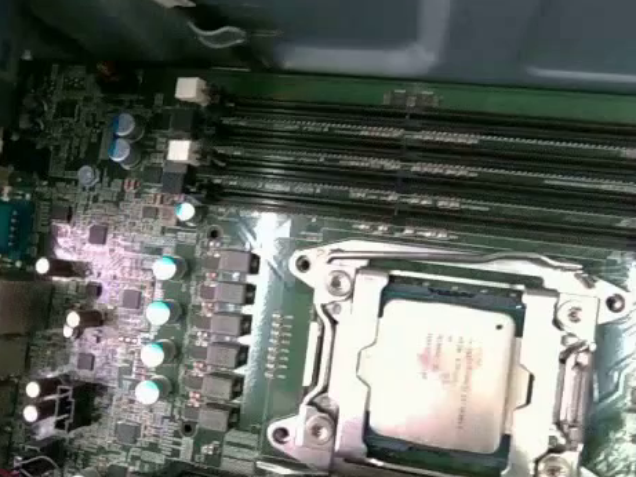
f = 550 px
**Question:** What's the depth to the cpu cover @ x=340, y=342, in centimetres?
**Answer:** That's 16.6 centimetres.

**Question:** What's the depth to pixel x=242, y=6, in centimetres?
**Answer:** That's 15.5 centimetres.

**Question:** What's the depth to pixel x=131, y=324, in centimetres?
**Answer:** That's 18.6 centimetres.

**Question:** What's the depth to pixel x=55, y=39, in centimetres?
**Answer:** That's 18.0 centimetres.

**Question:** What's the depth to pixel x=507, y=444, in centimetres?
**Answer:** That's 15.8 centimetres.

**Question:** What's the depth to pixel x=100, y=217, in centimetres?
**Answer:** That's 19.1 centimetres.

